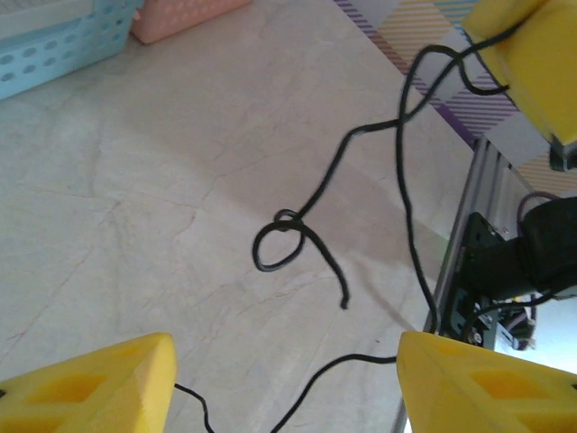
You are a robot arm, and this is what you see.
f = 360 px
**Please estimate how far the pink basket at x=163, y=18 lies ahead of the gripper tips along its pointing axis.
(a) 11in
(b) 22in
(c) 3in
(d) 5in**
a

**how far ahead along the gripper direction is the blue basket at x=34, y=58
(a) 7in
(b) 4in
(c) 11in
(d) 3in**
a

**How far apart sideways are the gripper tips and the blue basket at x=34, y=58, and in what direction?
(a) right: 6in
(b) left: 6in**
b

**gripper to the pink basket at x=163, y=18: go left or go right?
(a) right
(b) left**
b

